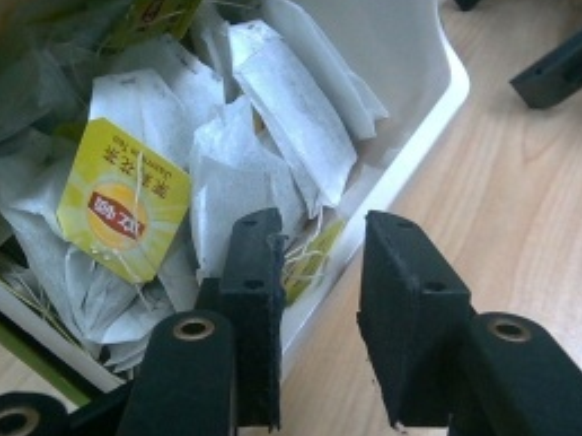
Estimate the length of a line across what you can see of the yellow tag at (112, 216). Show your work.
Real span: about 2.7 cm
Endpoints: (93, 255), (147, 148)
Span in pixels = sqrt((147 - 93)^2 + (255 - 148)^2) = 120 px
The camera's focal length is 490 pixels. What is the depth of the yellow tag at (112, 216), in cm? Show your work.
Distance = focal length * real span / span in pixels = 490 * 2.7 / 120 = 11.0 cm
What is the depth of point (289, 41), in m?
0.149
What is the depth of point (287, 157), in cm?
13.4
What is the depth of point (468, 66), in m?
0.244
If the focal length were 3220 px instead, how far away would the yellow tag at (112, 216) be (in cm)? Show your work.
Distance = focal length * real span / span in pixels = 3220 * 2.7 / 120 = 72.5 cm
